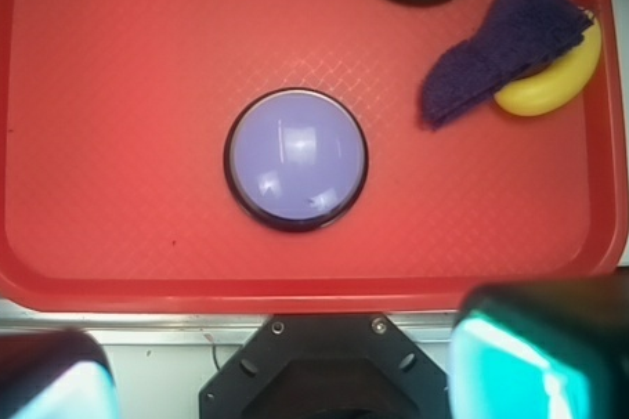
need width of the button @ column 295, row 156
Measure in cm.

The button @ column 295, row 156: about 7.9 cm.

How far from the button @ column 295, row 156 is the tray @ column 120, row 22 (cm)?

roughly 14.8 cm

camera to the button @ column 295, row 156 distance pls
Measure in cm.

Close to 25.4 cm.

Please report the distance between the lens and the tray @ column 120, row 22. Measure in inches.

Depth: 11.4 in.

